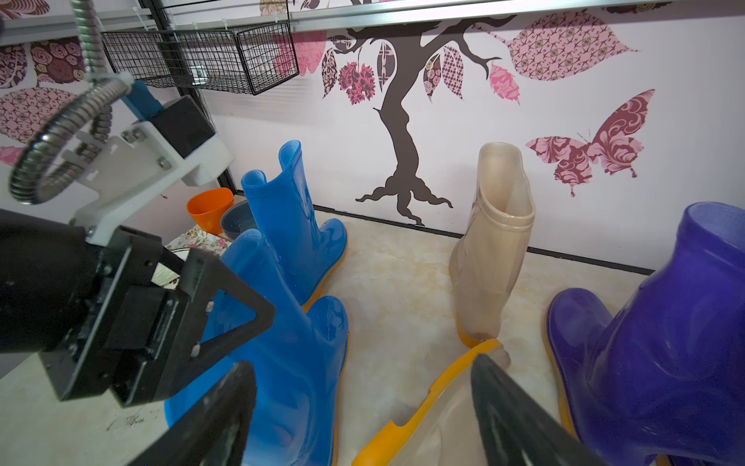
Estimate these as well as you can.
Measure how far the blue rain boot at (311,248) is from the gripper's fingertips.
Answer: approximately 38.7 centimeters
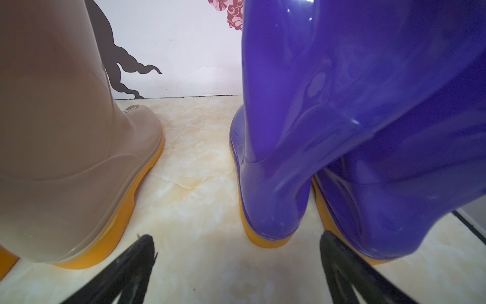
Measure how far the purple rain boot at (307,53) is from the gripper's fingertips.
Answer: approximately 10.3 centimeters
